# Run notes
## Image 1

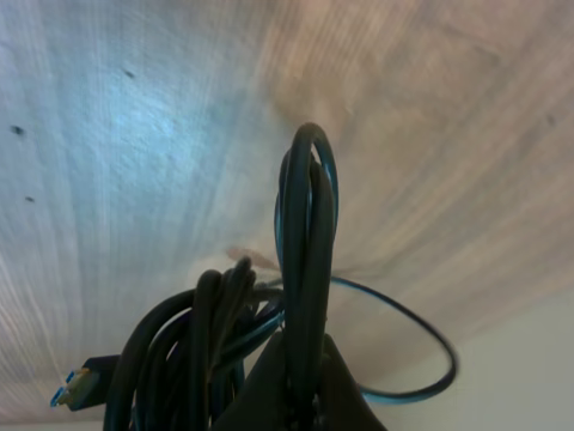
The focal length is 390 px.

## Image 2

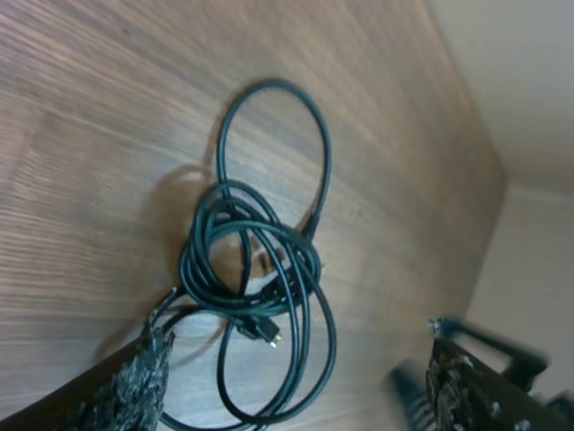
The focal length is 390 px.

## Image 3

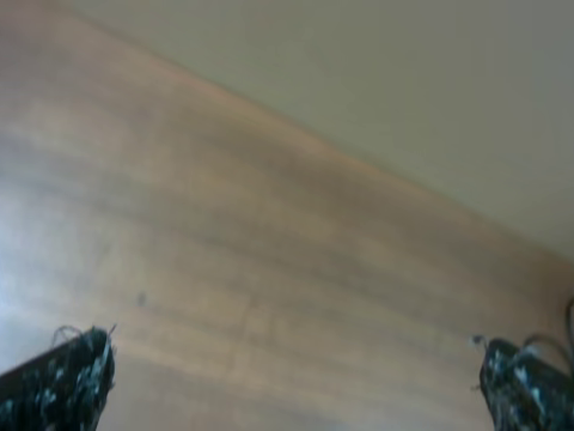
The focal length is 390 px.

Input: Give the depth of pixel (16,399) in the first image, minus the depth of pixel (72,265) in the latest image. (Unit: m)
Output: 0.197 meters
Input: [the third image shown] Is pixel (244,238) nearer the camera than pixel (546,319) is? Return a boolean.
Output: true
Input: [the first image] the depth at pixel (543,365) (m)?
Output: about 0.418 meters
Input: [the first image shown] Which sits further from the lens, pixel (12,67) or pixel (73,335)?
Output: pixel (73,335)
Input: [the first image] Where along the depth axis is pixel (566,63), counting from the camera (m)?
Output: about 0.173 meters
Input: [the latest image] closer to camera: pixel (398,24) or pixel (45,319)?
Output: pixel (45,319)
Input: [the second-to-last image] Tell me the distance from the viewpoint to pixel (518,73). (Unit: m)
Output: about 0.504 meters
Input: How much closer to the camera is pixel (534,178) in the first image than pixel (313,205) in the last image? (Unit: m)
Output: 0.302 meters
